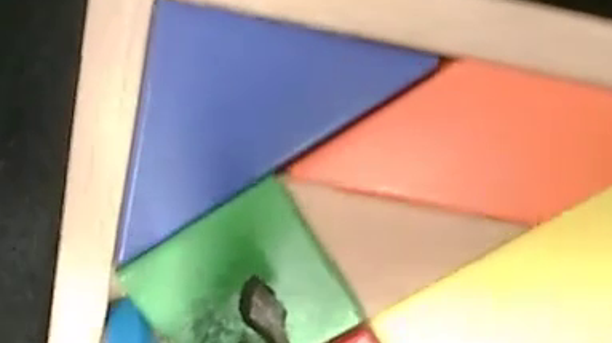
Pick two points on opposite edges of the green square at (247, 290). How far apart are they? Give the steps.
Real size ≈ 3.5 cm
Edges: (165, 342), (321, 245)
Apparent size = √((321 - 165)² + (342 - 245)²) = 184 px
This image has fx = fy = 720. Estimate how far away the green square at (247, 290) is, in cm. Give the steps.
Distance from the camera = focal length × real size / apparent size = 720 × 3.5 / 184 = 13.7 cm
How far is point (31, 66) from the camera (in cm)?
12.4
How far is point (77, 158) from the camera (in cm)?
12.4
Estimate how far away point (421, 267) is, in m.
0.135
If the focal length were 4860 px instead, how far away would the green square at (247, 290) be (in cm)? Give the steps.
Distance from the camera = focal length × real size / apparent size = 4860 × 3.5 / 184 = 92.4 cm
